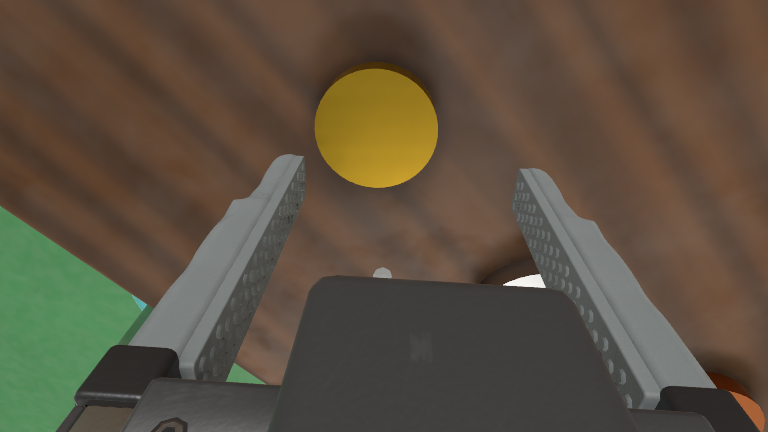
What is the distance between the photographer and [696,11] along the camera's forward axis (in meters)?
0.177

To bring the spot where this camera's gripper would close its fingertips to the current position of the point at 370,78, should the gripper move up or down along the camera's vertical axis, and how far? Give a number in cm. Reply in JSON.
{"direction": "up", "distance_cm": 4.5}

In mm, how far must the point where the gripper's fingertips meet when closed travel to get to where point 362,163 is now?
42

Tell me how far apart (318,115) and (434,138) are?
2.10 inches

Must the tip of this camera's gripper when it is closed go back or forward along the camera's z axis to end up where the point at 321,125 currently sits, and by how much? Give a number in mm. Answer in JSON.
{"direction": "forward", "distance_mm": 27}

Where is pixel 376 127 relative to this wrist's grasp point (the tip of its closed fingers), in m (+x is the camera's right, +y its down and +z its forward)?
(-0.013, -0.026, 0.026)

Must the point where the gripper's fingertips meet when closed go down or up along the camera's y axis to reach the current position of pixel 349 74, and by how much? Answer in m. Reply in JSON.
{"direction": "up", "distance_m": 0.047}

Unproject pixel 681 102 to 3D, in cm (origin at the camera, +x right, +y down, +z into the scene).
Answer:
(13.6, -5.2, 19.6)

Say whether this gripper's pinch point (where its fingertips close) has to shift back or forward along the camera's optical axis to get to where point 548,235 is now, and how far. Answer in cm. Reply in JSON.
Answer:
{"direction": "back", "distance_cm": 4.1}

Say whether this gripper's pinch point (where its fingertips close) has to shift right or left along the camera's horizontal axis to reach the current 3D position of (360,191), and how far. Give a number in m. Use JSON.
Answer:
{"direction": "left", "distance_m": 0.022}

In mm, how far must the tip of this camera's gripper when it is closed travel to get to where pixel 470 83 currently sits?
62

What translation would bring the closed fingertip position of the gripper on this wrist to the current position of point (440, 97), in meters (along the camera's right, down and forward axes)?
(0.016, -0.042, 0.032)

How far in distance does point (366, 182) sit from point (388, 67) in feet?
0.177

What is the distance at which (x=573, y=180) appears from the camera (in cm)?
21.8

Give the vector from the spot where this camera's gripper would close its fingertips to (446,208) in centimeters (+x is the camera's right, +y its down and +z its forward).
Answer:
(2.3, 1.0, 6.2)

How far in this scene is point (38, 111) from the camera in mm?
212

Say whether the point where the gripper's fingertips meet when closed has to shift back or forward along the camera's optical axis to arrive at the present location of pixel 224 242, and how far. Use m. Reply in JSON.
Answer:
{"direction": "back", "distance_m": 0.057}

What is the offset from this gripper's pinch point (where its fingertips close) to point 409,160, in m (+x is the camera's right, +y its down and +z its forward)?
(0.002, -0.012, 0.034)

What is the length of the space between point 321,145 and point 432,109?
0.175 ft

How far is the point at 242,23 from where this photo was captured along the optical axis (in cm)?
18.7
